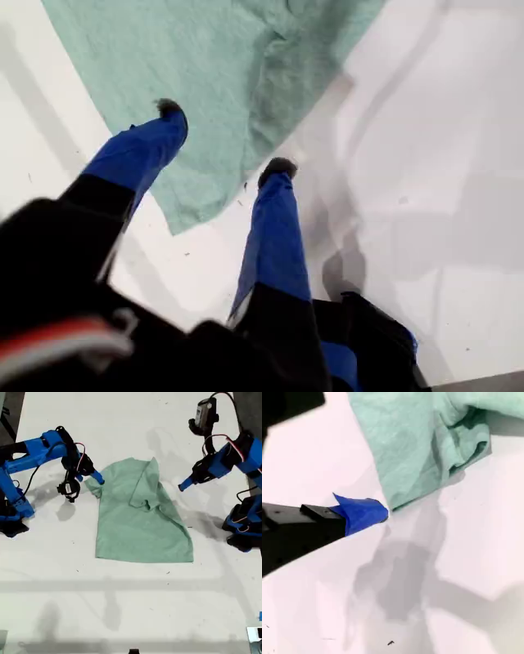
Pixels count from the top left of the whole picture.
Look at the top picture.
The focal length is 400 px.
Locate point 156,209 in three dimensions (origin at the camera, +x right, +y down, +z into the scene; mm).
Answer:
(-96, 12, 376)

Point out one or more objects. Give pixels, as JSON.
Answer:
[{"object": "tshirt", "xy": [214, 57]}]

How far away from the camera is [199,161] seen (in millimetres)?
341

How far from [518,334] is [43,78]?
437mm

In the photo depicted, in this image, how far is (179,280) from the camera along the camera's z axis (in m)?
0.397

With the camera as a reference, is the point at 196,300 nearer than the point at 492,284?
No

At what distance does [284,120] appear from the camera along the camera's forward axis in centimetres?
30.2

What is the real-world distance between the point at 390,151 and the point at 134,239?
25.4cm

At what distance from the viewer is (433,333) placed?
0.325 meters

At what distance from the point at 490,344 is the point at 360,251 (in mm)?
117

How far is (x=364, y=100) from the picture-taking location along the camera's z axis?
28.2cm

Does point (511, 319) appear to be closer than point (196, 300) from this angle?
Yes

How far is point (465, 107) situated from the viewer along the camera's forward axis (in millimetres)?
251

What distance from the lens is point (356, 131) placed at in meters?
0.293

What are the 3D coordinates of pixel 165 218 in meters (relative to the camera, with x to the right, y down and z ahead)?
(-0.088, 0.021, 0.376)

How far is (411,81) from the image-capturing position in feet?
0.853

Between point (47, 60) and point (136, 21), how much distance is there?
97 mm

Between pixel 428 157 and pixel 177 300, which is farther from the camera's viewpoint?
pixel 177 300
